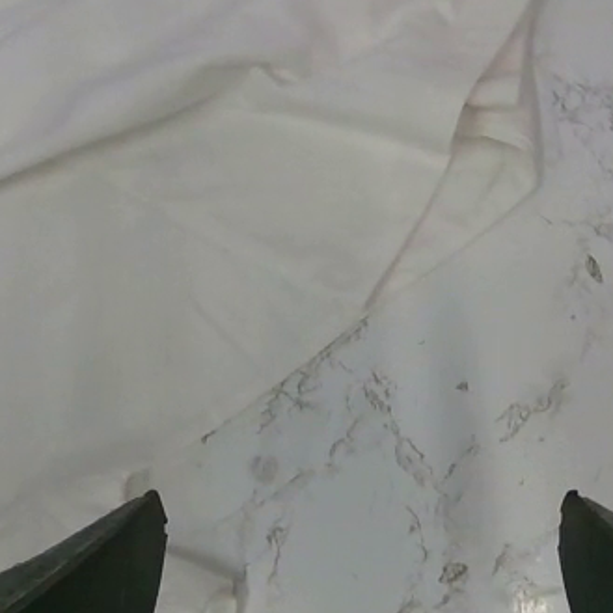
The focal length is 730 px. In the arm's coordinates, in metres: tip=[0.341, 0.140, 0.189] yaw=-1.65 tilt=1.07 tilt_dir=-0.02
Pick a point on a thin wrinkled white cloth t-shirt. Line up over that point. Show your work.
Thin wrinkled white cloth t-shirt: at (88, 198)
Where the gripper would land: (410, 540)
Error right in the picture ≈ -0.156 m
Error up in the picture ≈ 0.169 m
Picture right, in the arm's axes = (cos(yaw), sin(yaw)) = (cos(-1.65), sin(-1.65)) = (-0.079, -0.997)
Picture up, in the arm's axes = (-sin(yaw), cos(yaw)) = (0.997, -0.079)
Move = error right · picture right + error up · picture up = -0.156 · (-0.079, -0.997) + 0.169 · (0.997, -0.079) = (0.181, 0.142) m
New position = tip + move = (0.341, 0.140) + (0.181, 0.142) = (0.522, 0.282) m
Distance to move = √(0.181² + 0.142²) = 0.230 m
Lined up already (within 0.02 m)? 0.230 ≥ 0.02, so no
